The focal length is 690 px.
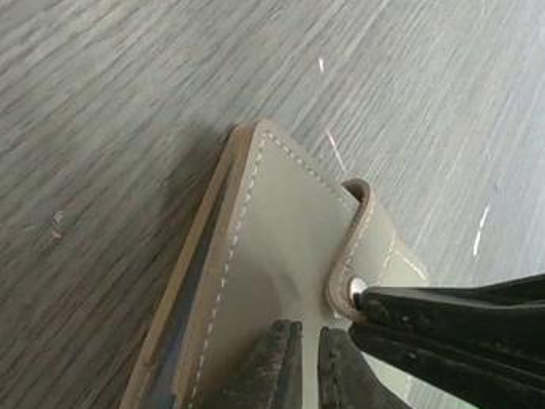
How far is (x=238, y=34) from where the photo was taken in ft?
0.51

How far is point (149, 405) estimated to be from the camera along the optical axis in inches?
5.30

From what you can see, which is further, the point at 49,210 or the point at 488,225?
the point at 488,225

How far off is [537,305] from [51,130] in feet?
0.30

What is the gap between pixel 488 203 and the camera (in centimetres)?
32.8

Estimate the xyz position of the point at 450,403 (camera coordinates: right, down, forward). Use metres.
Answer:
(0.079, 0.089, 0.295)

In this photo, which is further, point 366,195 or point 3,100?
point 366,195

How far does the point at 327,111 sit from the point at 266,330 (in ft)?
0.24

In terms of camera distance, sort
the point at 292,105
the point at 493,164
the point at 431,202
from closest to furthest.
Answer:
the point at 292,105 → the point at 431,202 → the point at 493,164

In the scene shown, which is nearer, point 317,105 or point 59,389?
point 59,389

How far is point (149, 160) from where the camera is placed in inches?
5.29

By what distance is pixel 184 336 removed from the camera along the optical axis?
13.8 cm

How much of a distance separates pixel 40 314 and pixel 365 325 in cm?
7.6

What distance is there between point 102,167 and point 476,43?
0.705 feet

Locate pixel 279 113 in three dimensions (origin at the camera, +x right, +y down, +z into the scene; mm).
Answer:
(2, -22, 170)

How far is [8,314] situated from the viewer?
0.361 ft

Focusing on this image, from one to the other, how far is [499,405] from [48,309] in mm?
83

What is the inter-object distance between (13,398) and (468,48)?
23.2 centimetres

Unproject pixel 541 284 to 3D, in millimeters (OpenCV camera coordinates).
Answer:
(63, 19, 157)

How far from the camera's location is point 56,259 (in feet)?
0.38

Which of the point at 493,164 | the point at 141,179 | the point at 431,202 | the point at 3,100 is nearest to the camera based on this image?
the point at 3,100

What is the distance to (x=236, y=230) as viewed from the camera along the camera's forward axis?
0.13 m

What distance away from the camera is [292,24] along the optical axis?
0.567 feet
